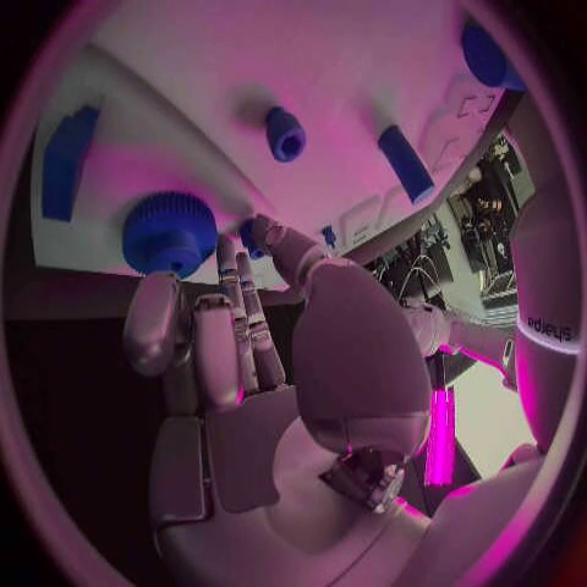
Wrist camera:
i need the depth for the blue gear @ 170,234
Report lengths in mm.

73 mm.

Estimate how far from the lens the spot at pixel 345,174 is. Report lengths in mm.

102 mm.

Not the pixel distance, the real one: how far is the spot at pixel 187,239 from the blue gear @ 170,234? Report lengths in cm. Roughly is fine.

1 cm.

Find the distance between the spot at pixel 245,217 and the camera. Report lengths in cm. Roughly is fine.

12 cm.

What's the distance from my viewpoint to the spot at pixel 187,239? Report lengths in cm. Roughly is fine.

8 cm.

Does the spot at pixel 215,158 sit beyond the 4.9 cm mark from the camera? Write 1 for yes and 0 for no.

1

